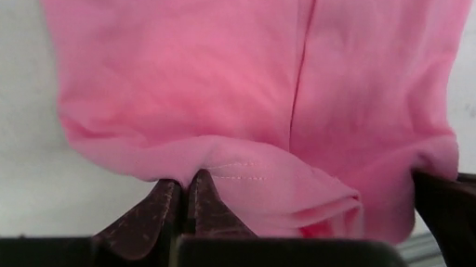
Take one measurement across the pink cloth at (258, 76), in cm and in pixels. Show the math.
Physical size ≈ 21.8 cm
Edge pixels: (59, 76), (447, 76)
Size in pixels = 447 − 59 = 388 px
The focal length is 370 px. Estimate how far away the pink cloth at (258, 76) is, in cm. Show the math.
Distance = focal length × physical size / size in pixels = 370 × 21.8 / 388 = 20.8 cm
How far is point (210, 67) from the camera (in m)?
0.189
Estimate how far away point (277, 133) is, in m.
0.208
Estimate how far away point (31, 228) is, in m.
0.217
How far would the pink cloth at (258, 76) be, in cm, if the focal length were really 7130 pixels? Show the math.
Distance = focal length × physical size / size in pixels = 7130 × 21.8 / 388 = 400.6 cm
